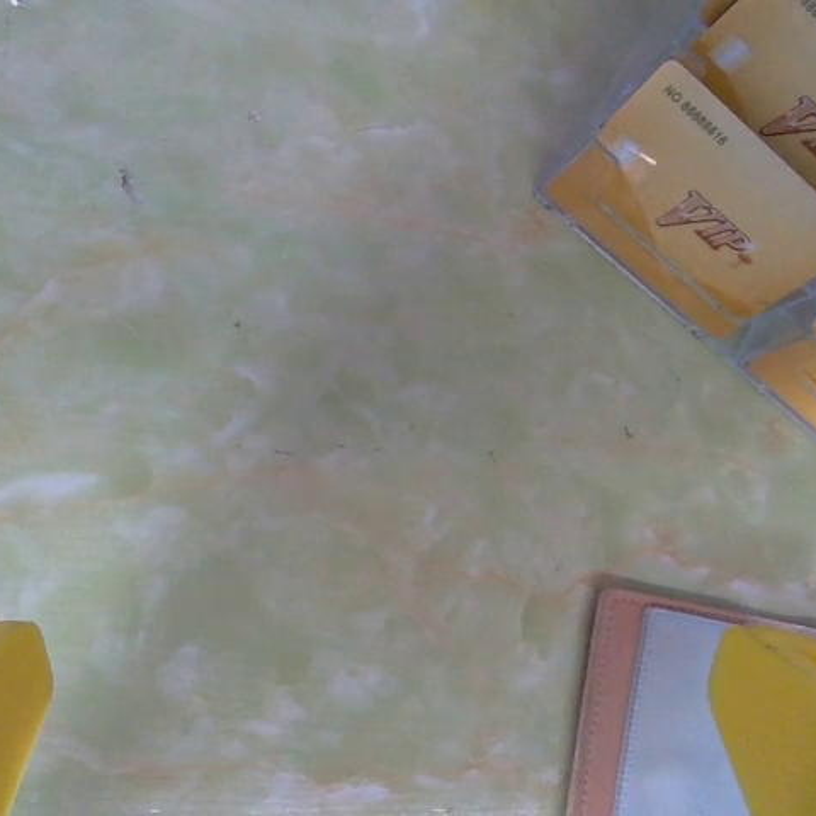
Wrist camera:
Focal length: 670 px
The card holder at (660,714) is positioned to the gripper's right.
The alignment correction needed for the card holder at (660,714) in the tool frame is 0.09 m to the right and 0.13 m down.
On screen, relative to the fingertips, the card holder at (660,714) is lower.
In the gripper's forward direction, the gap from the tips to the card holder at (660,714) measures 0.08 m.
